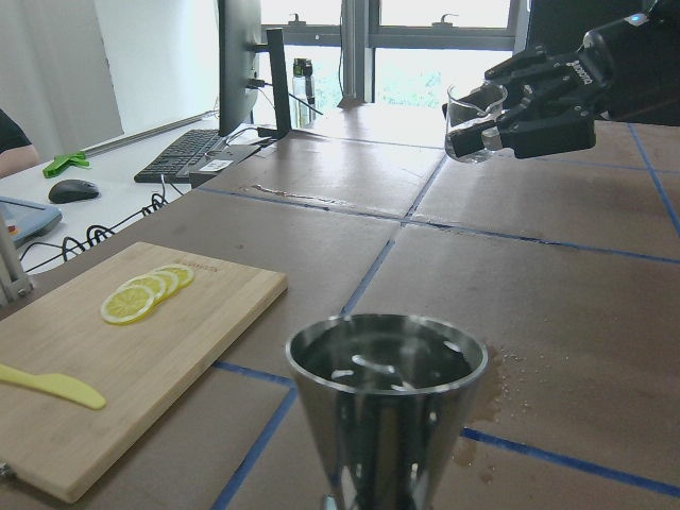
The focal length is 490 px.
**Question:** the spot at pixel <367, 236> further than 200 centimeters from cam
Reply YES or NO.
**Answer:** NO.

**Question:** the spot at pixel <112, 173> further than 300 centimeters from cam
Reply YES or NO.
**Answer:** NO.

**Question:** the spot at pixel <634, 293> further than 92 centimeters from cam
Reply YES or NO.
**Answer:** NO.

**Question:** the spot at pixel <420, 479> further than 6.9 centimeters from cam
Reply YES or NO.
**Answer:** YES.

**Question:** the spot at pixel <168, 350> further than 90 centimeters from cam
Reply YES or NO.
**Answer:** NO.

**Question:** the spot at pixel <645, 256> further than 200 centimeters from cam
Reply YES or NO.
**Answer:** NO.

